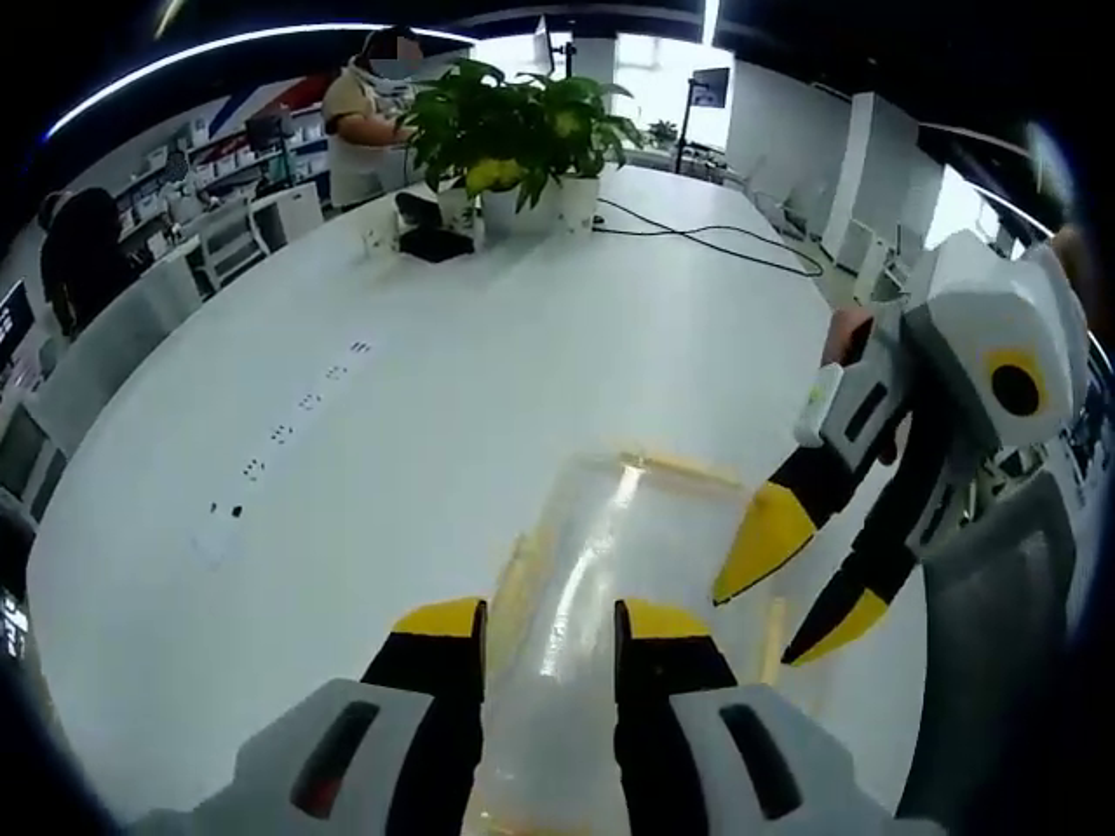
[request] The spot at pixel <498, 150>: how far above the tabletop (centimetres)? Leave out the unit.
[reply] 16.0
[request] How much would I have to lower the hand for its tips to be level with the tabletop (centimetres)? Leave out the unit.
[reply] 8.2
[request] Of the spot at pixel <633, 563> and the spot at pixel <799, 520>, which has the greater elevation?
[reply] spot at pixel <799, 520>
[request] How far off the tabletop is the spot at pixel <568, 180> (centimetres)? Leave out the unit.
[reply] 10.6
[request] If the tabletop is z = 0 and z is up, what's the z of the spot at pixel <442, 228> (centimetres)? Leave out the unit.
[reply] 1.5
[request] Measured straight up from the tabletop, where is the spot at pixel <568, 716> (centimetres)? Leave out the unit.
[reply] 0.0
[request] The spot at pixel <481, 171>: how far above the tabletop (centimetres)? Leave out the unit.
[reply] 13.3
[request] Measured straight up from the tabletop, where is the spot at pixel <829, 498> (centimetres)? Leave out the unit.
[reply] 12.0
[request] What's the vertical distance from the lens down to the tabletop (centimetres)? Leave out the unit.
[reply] 20.9
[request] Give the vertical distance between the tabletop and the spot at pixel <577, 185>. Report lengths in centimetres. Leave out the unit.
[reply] 9.9
